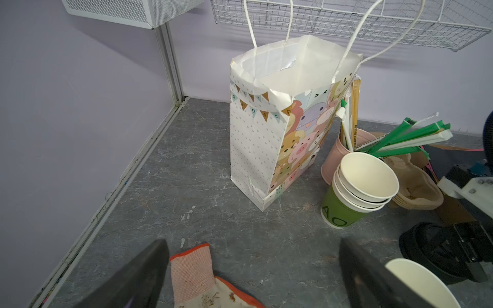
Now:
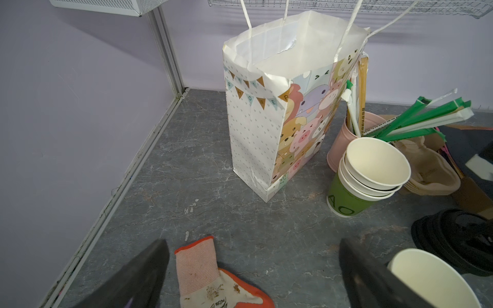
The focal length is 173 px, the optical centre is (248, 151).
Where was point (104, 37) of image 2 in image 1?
[111, 44]
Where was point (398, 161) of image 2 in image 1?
[387, 175]
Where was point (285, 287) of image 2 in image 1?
[279, 296]
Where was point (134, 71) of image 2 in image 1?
[137, 78]
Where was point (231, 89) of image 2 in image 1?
[235, 101]
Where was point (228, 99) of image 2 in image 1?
[232, 110]
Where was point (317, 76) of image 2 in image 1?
[317, 95]
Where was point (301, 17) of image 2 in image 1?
[300, 40]
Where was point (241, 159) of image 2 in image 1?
[240, 167]
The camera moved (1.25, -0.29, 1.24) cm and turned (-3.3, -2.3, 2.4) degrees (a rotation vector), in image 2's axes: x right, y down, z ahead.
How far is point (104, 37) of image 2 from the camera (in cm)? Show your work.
Same point in image 1: (111, 44)
Lens distortion: small, but non-square pixels can throw off triangulation
Estimated depth: about 38.3 cm
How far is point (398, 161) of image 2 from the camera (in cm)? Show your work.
Same point in image 1: (387, 175)
Lens distortion: small
With the camera's turn undone = (387, 175) rotated by (3.3, 2.3, -2.4) degrees = (399, 159)
Disparity in y = 159 - 161 = -2 px, too small to triangulate
Estimated depth: about 27.0 cm
